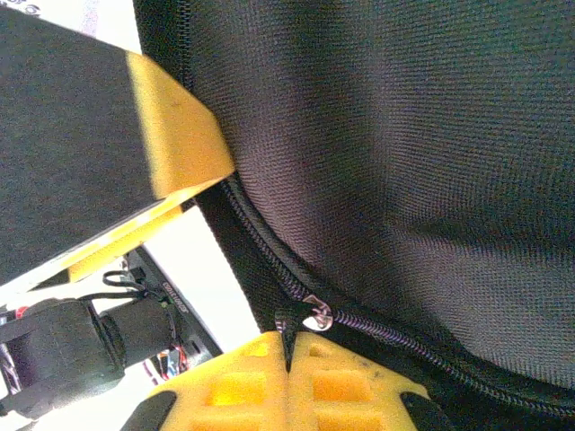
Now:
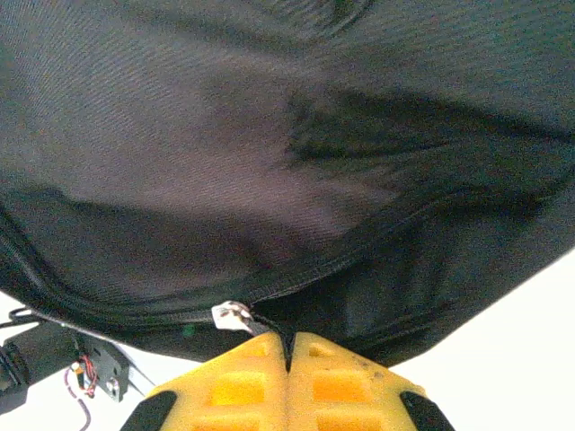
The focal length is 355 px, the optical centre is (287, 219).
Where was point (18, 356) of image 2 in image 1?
[117, 336]
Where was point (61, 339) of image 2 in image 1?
[159, 322]
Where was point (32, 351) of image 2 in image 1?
[131, 332]
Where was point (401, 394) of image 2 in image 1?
on the gripper
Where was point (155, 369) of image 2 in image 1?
hidden
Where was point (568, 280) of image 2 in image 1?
out of view
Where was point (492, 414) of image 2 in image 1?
out of view
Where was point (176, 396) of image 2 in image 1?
on the gripper
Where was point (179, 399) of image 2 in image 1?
on the gripper
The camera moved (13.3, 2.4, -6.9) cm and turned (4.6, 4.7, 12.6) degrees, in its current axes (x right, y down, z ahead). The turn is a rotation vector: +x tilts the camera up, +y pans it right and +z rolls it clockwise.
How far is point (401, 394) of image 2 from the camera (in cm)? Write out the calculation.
In image 1: it moves with the camera, so can't triangulate
Estimated depth ≈ 6.2 cm
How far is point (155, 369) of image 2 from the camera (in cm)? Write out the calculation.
In image 1: hidden, so can't triangulate
Estimated depth ≈ 35.8 cm
